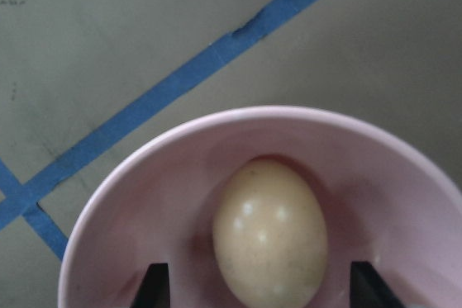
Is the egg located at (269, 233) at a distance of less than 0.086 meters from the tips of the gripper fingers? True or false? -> True.
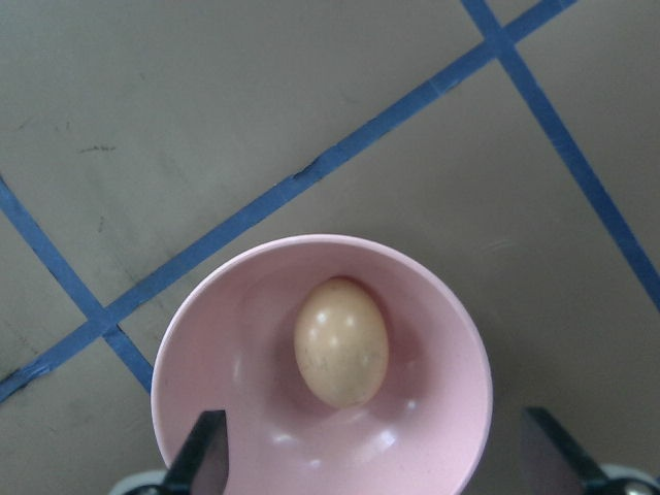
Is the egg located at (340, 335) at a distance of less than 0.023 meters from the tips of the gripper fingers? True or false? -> False.
